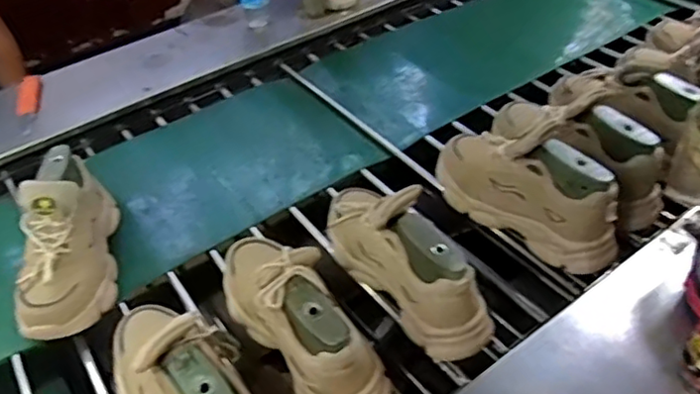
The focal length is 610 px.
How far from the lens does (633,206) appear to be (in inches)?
33.32

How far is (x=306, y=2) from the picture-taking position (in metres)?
1.33

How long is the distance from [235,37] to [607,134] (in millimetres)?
817

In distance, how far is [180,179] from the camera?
1.02 metres

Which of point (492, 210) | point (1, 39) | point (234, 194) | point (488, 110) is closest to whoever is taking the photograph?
point (492, 210)

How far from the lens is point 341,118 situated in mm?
1133

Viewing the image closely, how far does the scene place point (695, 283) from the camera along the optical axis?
70.2cm

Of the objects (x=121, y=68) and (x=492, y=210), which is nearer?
(x=492, y=210)

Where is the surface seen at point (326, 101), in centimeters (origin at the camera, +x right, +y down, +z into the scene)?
(-4.5, -18.5, 117.1)

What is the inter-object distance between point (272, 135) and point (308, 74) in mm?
216

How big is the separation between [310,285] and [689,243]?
1.678 ft

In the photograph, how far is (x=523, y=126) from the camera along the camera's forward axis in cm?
96.4

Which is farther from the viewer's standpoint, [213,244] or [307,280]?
[213,244]

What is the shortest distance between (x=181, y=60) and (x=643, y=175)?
90.0cm

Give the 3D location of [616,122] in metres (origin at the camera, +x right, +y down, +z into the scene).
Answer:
(0.369, -0.104, 0.840)

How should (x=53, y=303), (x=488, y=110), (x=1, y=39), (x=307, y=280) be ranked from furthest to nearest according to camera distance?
(x=1, y=39) > (x=488, y=110) > (x=53, y=303) > (x=307, y=280)

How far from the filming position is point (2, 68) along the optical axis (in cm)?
141.6

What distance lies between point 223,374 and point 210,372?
0.066 ft

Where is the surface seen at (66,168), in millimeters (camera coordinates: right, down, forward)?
(-398, -40, 853)

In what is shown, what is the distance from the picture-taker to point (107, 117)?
3.765 ft

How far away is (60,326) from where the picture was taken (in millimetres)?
771

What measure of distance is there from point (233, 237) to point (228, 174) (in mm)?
145

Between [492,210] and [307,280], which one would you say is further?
[492,210]
